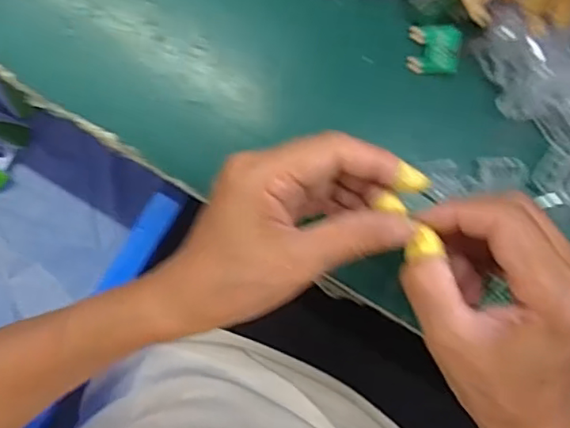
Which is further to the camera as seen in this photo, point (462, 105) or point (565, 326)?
point (462, 105)

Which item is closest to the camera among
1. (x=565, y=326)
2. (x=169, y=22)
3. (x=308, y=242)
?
(x=565, y=326)

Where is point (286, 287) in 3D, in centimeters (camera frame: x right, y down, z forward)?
(0.0, 3.4, 26.9)

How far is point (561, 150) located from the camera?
37.5 cm

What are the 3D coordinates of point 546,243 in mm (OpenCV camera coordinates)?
(107, 13, 251)

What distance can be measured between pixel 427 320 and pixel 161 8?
25.5cm

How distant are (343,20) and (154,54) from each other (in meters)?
0.122

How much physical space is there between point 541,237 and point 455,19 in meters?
0.175

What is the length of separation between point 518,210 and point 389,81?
152 millimetres

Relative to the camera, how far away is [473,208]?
0.266 m

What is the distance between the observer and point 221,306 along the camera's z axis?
0.868 ft

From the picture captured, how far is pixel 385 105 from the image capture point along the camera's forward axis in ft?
1.264

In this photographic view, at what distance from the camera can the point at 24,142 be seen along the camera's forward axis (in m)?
0.730

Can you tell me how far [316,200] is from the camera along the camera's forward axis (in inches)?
12.08

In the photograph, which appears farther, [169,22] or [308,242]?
[169,22]

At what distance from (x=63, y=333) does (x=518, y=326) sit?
212 mm

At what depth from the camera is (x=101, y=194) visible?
745 millimetres

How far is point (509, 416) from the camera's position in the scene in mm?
261

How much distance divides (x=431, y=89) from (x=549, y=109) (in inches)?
2.74

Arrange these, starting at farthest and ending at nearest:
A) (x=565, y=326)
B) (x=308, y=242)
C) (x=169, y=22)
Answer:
(x=169, y=22) > (x=308, y=242) > (x=565, y=326)

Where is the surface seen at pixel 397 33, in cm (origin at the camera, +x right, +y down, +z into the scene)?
(6.9, -11.2, 37.9)

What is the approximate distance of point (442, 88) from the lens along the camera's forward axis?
14.92 inches
